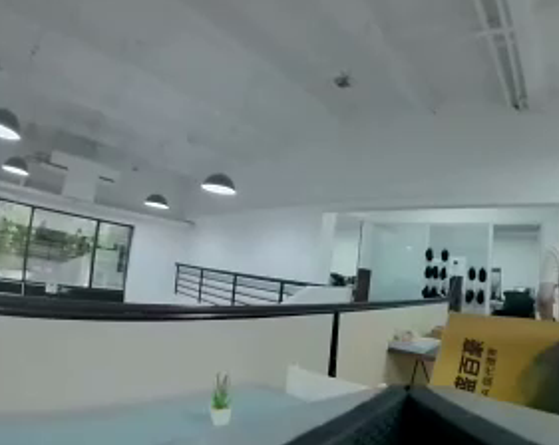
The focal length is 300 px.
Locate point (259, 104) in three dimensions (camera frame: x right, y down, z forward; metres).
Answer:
(-0.369, -1.816, 4.692)

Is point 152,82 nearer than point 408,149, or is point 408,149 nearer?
point 408,149

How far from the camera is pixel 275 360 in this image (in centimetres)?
116.0

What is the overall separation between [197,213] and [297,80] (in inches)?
174.07

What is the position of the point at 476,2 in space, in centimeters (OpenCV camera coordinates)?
(138.8, -183.6, 173.5)

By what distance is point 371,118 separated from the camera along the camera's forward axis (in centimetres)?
438.6

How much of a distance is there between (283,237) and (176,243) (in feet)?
11.661

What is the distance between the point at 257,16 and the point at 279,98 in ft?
4.957

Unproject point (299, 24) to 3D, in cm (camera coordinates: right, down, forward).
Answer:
(8.0, -211.2, 298.8)

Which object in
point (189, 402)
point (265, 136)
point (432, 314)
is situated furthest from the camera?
point (265, 136)

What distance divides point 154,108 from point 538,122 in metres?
5.703

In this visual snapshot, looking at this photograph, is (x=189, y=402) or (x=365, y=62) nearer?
(x=189, y=402)

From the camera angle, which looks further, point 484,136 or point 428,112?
point 428,112

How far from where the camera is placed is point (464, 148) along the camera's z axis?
3.215 meters

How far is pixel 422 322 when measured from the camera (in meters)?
2.105

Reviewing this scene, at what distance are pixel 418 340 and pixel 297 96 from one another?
3.757 m

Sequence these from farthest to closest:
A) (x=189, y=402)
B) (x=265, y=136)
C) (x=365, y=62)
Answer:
(x=265, y=136) → (x=365, y=62) → (x=189, y=402)

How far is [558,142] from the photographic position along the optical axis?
233.2cm

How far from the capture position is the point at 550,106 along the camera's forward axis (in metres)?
2.441

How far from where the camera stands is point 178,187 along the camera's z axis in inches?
296.46

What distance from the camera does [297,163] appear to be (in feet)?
17.722

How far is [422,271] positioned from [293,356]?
4.600 m

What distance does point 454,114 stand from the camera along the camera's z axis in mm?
3392
